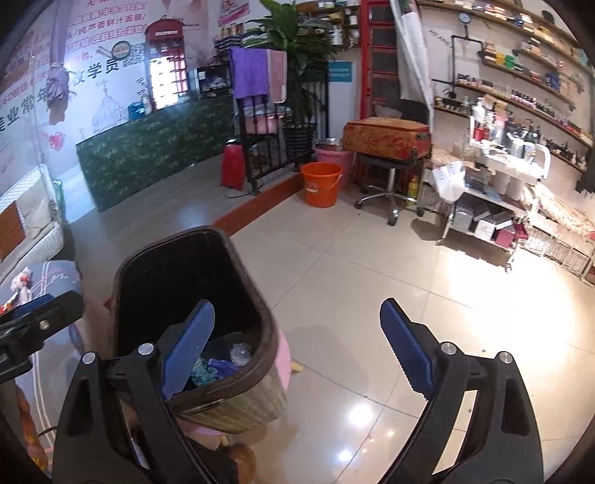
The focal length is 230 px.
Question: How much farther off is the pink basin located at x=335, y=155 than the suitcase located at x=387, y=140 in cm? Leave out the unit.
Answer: 49

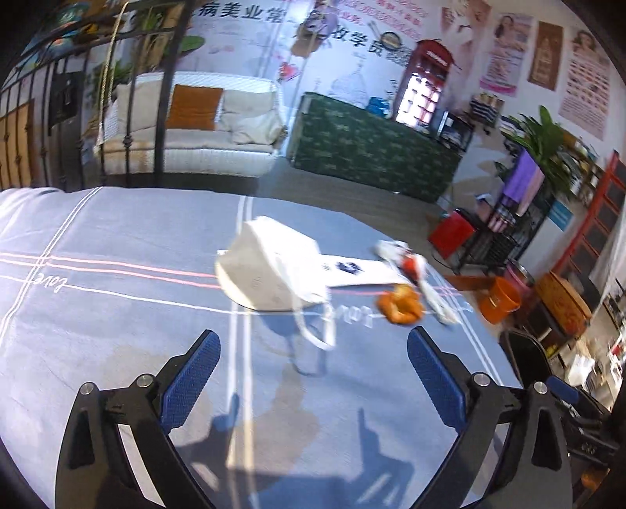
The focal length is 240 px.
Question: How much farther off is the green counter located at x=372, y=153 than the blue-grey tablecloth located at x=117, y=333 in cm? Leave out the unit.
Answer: 197

